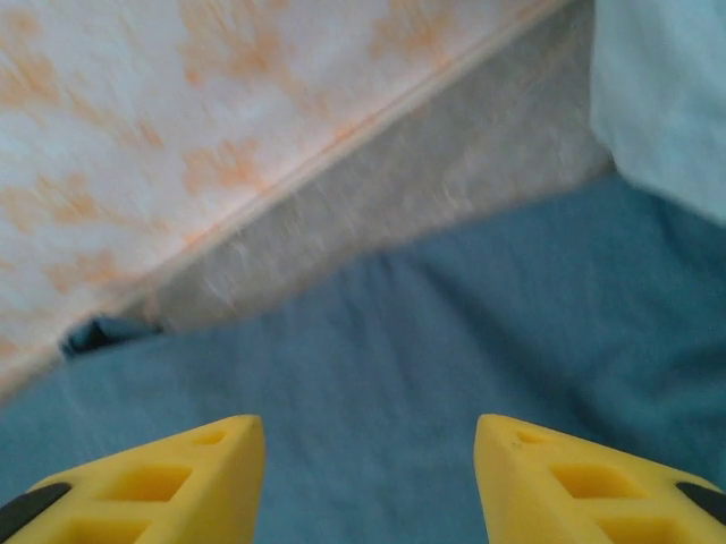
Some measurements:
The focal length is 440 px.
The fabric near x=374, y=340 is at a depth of 10.3 inches.
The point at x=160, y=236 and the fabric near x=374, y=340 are 6.8 inches apart.
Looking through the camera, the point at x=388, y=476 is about 9.9 inches away.
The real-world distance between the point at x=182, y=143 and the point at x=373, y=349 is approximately 6.2 inches.
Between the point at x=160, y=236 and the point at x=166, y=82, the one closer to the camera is the point at x=166, y=82.
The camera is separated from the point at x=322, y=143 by 11.2 inches.
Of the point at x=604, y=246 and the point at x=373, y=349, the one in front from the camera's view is the point at x=604, y=246.
